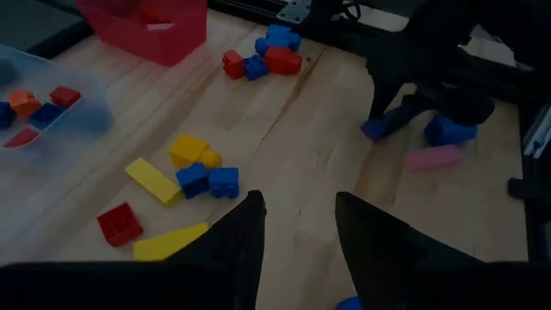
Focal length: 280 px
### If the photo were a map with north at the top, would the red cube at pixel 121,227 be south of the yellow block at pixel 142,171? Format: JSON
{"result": "yes"}

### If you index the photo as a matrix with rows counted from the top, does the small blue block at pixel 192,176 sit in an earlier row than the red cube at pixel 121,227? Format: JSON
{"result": "yes"}

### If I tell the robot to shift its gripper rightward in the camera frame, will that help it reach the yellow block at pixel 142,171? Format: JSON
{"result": "no"}

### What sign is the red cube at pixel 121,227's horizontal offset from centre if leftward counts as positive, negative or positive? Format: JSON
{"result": "positive"}

